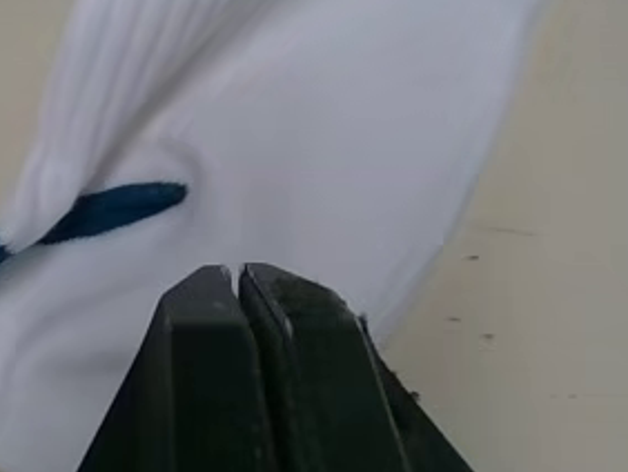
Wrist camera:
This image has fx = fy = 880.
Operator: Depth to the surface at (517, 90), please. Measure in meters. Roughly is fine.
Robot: 0.14 m.
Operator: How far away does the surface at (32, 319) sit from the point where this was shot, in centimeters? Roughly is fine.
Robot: Around 11 cm.
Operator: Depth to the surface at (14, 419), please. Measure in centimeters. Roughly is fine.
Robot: 11 cm, roughly.
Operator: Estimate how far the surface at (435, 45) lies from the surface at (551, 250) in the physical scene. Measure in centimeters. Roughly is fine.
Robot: Roughly 4 cm.
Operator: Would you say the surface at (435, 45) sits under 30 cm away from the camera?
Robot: yes
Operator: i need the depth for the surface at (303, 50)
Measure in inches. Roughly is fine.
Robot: Around 5 in.
